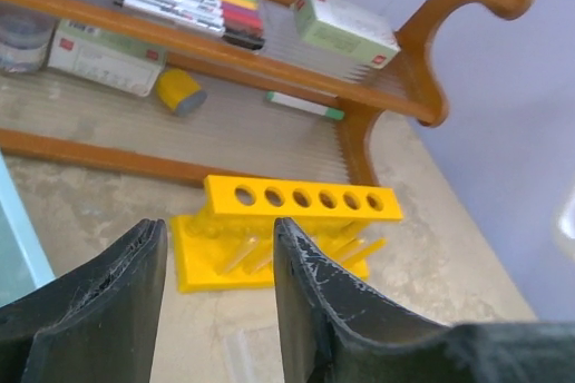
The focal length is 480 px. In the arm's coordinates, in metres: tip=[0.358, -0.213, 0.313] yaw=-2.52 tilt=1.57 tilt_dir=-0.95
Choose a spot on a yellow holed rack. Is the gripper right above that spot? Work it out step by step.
Yellow holed rack: at (221, 237)
Where the gripper would land: below the picture
Gap right in the picture ~ 0.121 m
Gap up in the picture ~ 0.179 m
Picture right, in the arm's axes = (cos(yaw), sin(yaw)) = (cos(-2.52), sin(-2.52)) = (-0.813, -0.582)
Picture up, in the arm's axes = (-sin(yaw), cos(yaw)) = (0.582, -0.813)
Move = gap right * picture right + gap up * picture up = 0.121 * (-0.813, -0.582) + 0.179 * (0.582, -0.813) = (0.006, -0.216) m
Target = tip + move = (0.358, -0.213) + (0.006, -0.216) = (0.364, -0.429) m
Distance to move = sqrt(0.006**2 + (-0.216)**2) = 0.216 m
Lined up (within 0.02 m)? 0.216 >= 0.02, so no
